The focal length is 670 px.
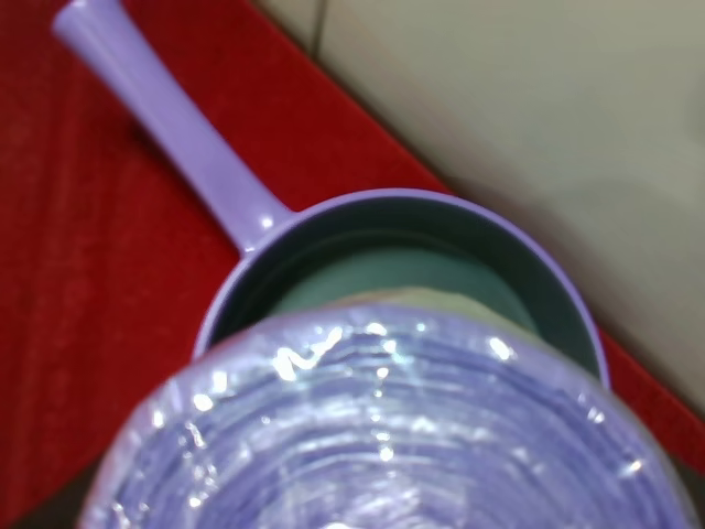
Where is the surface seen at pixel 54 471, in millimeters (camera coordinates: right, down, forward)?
(-107, 73, 241)

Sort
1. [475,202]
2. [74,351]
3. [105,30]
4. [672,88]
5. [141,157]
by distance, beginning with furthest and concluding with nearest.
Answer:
1. [475,202]
2. [141,157]
3. [74,351]
4. [105,30]
5. [672,88]

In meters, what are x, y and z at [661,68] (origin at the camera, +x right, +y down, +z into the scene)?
(0.090, -0.058, 0.199)

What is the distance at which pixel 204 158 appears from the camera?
0.24 meters

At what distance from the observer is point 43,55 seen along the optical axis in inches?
10.96

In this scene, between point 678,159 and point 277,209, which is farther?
point 277,209

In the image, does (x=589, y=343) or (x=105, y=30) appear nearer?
(x=105, y=30)

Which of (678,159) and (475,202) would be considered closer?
(678,159)

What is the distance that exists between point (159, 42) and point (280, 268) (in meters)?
0.12

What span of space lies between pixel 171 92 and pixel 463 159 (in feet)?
0.42

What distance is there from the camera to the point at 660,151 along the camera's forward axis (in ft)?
0.72

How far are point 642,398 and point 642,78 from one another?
150 millimetres

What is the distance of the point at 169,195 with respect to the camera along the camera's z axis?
0.897ft

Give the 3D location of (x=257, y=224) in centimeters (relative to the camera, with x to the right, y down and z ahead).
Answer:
(-3.5, -1.5, 24.2)

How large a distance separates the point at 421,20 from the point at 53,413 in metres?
0.20

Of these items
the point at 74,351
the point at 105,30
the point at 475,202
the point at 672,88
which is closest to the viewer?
the point at 672,88

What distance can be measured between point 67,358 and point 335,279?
0.11m

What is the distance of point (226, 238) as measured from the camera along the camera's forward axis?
0.27m

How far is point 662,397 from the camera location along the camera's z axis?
0.974ft

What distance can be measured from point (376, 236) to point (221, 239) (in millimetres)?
64

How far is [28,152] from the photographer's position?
0.879 feet

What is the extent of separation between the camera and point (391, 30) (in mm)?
274

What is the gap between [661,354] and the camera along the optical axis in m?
0.30
